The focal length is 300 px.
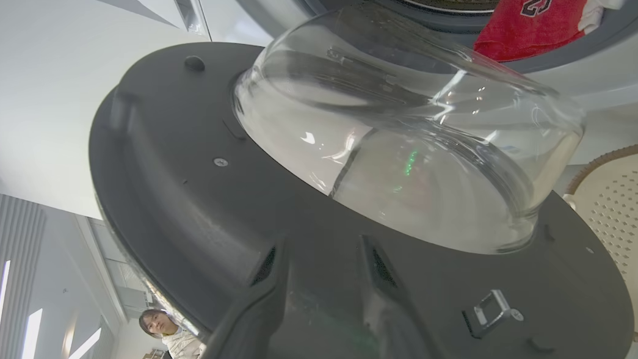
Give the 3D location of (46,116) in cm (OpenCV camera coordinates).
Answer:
(-162.0, -37.9, 170.4)

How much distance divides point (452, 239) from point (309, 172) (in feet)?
0.225

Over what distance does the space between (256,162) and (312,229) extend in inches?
1.44

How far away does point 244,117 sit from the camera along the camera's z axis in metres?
0.141

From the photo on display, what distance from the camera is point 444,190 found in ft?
0.439

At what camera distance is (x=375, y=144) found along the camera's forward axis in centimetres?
13.2

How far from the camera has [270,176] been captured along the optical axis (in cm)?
11.8

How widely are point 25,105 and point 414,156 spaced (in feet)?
7.685

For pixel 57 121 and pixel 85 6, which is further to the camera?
pixel 57 121

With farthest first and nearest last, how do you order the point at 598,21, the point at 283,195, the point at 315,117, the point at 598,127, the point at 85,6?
the point at 85,6 → the point at 598,127 → the point at 598,21 → the point at 315,117 → the point at 283,195

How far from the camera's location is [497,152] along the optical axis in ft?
0.484

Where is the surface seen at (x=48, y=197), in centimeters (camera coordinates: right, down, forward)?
(-202.2, 13.1, 212.4)

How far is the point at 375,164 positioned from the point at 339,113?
29 mm

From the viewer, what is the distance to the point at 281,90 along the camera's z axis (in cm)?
14.5

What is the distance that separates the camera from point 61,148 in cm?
186.5

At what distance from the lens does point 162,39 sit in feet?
4.933

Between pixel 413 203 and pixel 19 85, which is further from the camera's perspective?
pixel 19 85
